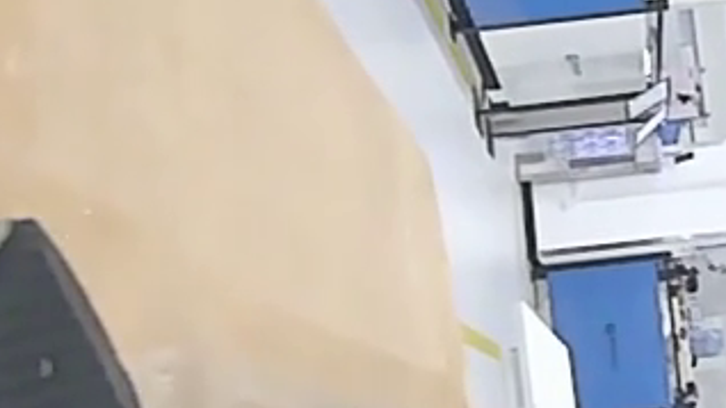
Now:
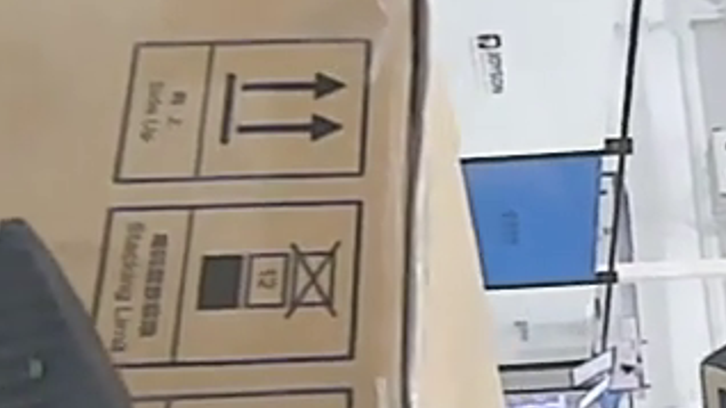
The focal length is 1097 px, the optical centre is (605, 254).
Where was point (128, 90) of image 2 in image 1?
out of view
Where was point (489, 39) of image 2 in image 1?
out of view
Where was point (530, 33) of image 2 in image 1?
out of view
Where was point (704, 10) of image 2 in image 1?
out of view
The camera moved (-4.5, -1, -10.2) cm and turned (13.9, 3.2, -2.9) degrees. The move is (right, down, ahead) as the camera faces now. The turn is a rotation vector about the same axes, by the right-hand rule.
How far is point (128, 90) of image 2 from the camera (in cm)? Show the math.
Same point in image 1: out of view, so can't triangulate
Depth by eye ≈ 21.4 cm
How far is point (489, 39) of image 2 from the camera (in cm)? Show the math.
Same point in image 1: out of view, so can't triangulate
Depth by eye ≈ 378.6 cm
